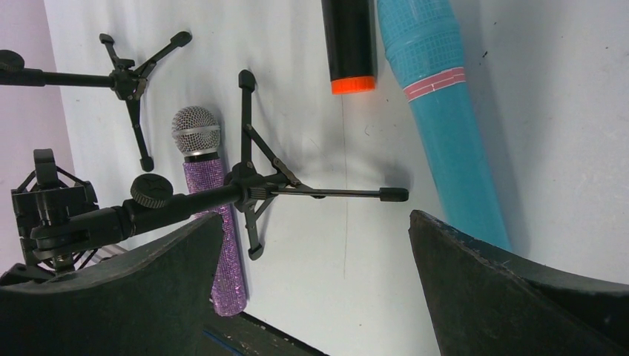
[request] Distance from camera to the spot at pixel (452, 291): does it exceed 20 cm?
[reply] no
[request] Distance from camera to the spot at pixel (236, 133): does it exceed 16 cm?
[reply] yes
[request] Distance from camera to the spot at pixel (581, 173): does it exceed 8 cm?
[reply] yes
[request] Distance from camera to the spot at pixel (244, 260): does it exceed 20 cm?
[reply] yes
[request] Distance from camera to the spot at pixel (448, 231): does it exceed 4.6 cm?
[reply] yes
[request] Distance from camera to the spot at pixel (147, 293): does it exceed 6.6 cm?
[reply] yes
